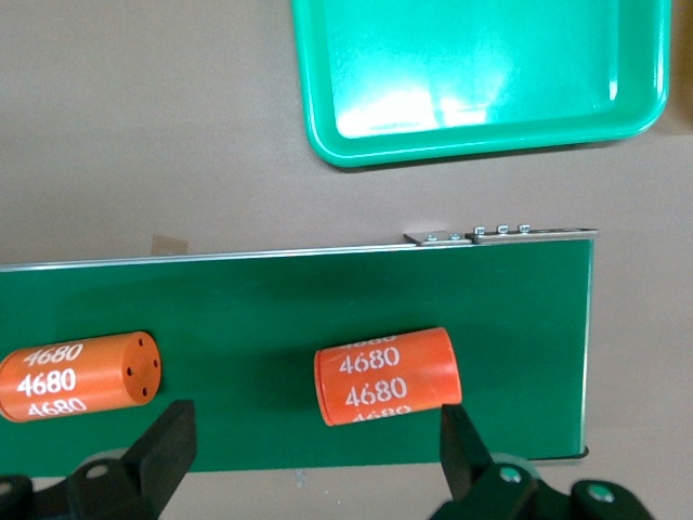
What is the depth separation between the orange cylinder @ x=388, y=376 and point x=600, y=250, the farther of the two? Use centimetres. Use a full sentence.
The difference in camera distance, point x=600, y=250 minus the orange cylinder @ x=388, y=376, is 9.2 centimeters.

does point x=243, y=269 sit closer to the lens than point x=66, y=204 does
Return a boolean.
True

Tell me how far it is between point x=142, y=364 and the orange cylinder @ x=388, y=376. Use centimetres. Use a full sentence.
The 3D distance between point x=142, y=364 and the orange cylinder @ x=388, y=376 comes to 15.1 centimeters.

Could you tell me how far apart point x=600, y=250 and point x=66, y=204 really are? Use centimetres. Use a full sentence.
Between point x=600, y=250 and point x=66, y=204, the distance is 42.7 centimeters.

